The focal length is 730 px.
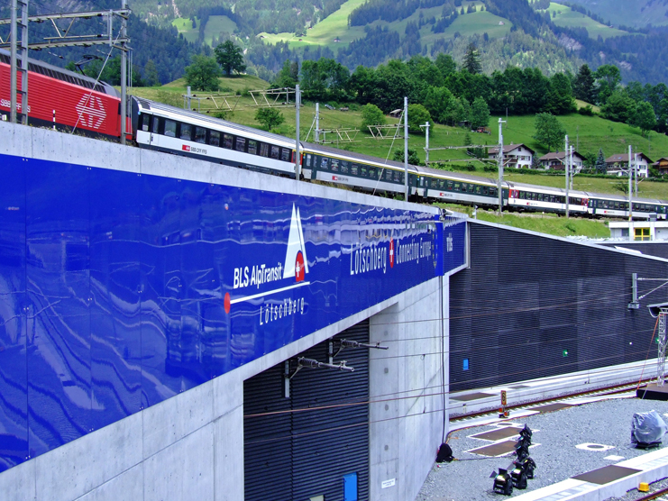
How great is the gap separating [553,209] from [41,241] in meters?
67.2

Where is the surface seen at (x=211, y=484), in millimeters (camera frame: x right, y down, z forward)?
(-1545, 2938, 9237)

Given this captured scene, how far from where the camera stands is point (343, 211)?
1483cm

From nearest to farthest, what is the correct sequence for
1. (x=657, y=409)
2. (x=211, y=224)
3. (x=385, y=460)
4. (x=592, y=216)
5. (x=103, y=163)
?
(x=103, y=163), (x=211, y=224), (x=385, y=460), (x=657, y=409), (x=592, y=216)

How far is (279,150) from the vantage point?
36.7 meters

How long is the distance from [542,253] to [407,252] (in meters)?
19.2

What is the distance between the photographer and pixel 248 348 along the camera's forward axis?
10.5 metres

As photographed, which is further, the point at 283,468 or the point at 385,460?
the point at 385,460

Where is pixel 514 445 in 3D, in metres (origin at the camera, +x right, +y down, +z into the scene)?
(6.58, 7.13, 27.40)

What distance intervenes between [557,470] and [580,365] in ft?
54.0

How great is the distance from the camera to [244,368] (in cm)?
1044

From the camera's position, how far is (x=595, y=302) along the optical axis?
40.0 m

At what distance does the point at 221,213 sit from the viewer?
31.2 feet

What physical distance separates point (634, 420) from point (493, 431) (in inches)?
210

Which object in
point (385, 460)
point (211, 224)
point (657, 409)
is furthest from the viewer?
point (657, 409)

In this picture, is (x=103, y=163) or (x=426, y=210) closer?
(x=103, y=163)

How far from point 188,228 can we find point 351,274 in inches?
272

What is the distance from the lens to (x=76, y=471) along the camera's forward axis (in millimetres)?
6421

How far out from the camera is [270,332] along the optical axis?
1134cm

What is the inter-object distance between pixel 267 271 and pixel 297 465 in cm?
595

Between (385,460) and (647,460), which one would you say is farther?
(647,460)

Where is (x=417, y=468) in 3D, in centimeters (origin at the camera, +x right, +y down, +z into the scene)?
(234, 612, 2097)

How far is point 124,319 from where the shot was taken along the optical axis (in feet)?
23.7
